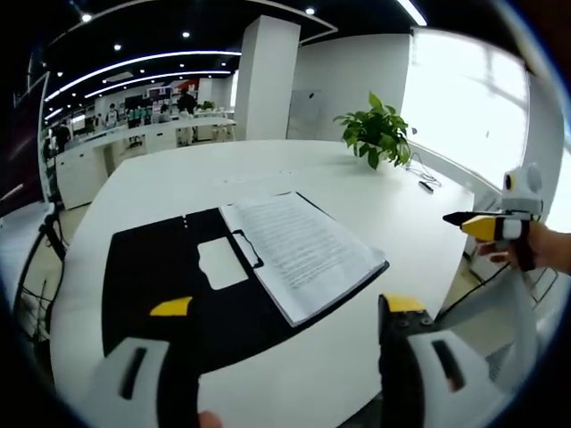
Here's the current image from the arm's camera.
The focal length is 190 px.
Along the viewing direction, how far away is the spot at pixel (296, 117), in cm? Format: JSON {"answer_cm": 340.2}
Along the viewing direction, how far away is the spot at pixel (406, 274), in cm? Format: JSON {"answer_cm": 29.7}
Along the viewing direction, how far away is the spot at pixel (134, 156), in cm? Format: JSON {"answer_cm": 293.2}
